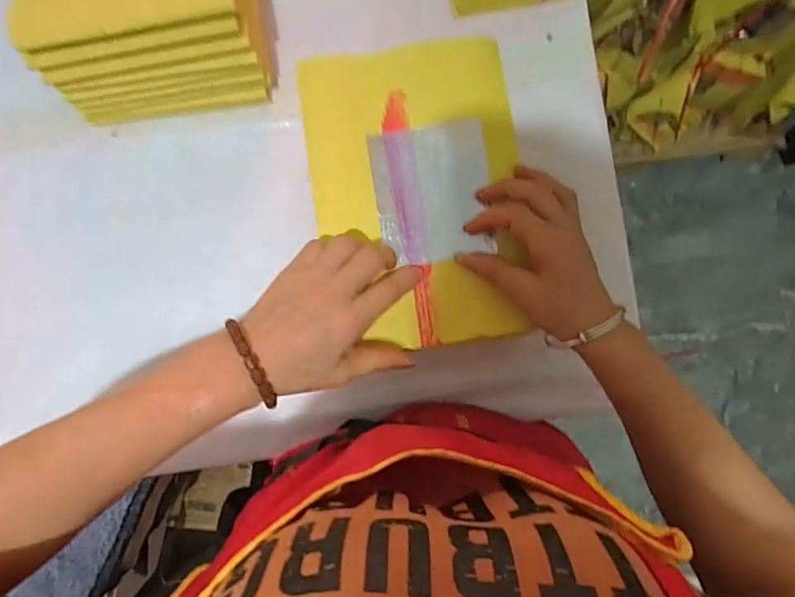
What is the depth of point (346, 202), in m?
0.346
